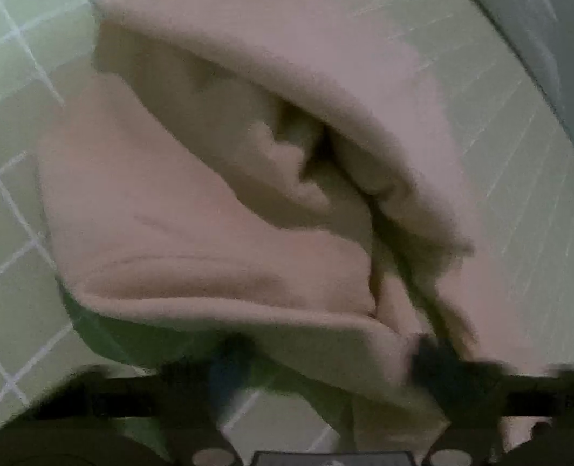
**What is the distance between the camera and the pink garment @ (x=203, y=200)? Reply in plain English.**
The pink garment @ (x=203, y=200) lies at roughly 15.4 centimeters from the camera.

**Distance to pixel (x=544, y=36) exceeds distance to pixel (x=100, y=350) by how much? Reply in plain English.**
The range offset of pixel (x=544, y=36) beyond pixel (x=100, y=350) is 22.2 centimeters.

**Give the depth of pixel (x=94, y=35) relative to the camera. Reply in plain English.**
The distance from the camera to pixel (x=94, y=35) is 18.3 centimeters.

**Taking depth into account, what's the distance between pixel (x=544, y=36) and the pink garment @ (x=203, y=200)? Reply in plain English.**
The estimated distance from the pink garment @ (x=203, y=200) to pixel (x=544, y=36) is 45.6 centimeters.

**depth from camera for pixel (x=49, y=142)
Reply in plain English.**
The picture puts pixel (x=49, y=142) at a depth of 15.1 centimeters.

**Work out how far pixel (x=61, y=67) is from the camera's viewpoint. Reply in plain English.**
From the lens, pixel (x=61, y=67) is about 17.1 centimeters away.

